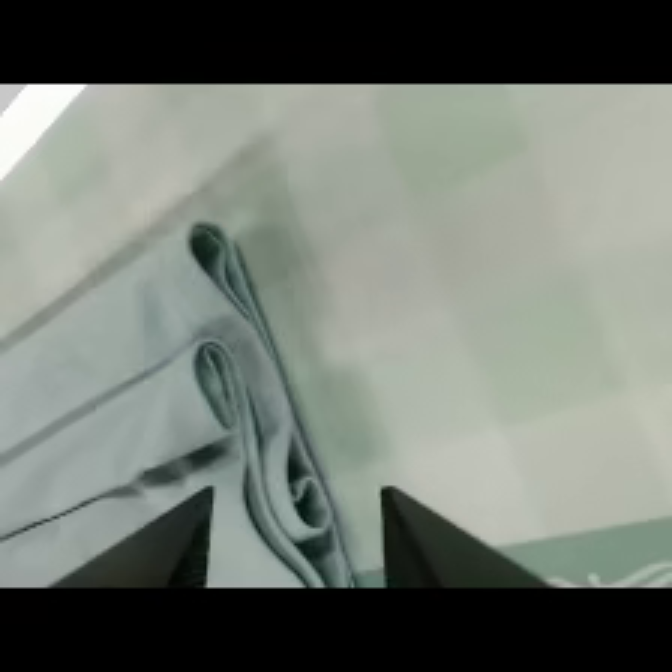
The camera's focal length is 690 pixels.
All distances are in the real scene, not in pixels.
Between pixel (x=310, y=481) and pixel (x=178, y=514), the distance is 12 cm.
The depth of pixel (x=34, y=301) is 37 cm.
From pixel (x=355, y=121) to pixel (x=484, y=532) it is 15 cm.
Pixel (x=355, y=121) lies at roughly 24 cm from the camera.
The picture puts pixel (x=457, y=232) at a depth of 23 cm.
